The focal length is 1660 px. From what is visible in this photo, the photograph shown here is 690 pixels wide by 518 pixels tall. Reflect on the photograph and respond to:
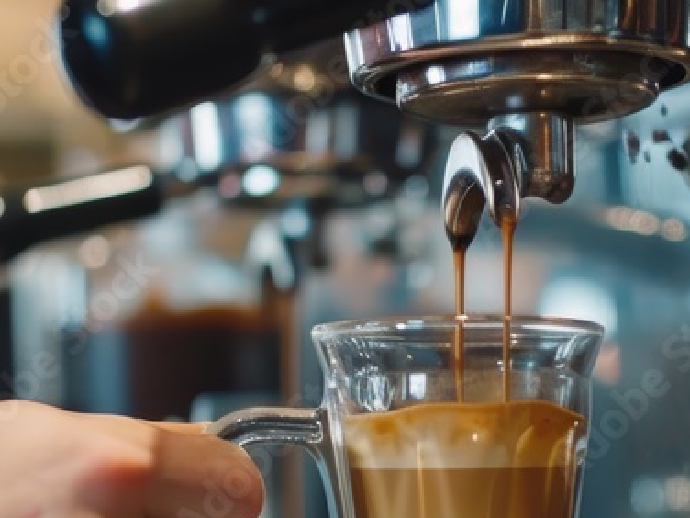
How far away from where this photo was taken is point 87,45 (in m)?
0.45

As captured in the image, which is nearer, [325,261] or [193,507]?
[193,507]

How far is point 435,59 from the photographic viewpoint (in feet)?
1.73

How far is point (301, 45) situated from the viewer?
0.47 meters

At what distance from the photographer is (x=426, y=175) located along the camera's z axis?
0.83 meters

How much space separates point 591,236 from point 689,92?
0.36 feet

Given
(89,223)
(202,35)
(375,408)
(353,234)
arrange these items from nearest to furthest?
(202,35) < (375,408) < (89,223) < (353,234)

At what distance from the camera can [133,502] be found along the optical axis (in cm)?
49

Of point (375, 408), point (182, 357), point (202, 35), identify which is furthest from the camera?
point (182, 357)

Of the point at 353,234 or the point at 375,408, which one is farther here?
the point at 353,234

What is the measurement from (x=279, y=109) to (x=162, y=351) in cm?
52

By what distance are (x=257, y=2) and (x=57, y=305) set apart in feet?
3.92

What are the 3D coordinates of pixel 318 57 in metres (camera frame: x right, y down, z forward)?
(-0.01, -0.09, 0.72)

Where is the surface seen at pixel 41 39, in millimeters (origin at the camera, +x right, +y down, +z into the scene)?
(-413, -298, 2310)

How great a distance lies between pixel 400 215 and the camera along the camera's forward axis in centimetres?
89

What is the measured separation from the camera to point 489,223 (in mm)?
776

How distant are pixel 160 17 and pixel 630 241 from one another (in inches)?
10.8

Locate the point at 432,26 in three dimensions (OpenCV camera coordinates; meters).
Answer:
(0.03, -0.07, 0.52)

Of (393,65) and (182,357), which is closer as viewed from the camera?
(393,65)

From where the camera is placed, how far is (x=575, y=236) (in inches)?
28.2

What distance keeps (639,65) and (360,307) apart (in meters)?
0.52

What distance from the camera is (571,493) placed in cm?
52

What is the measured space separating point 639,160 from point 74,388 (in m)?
0.86
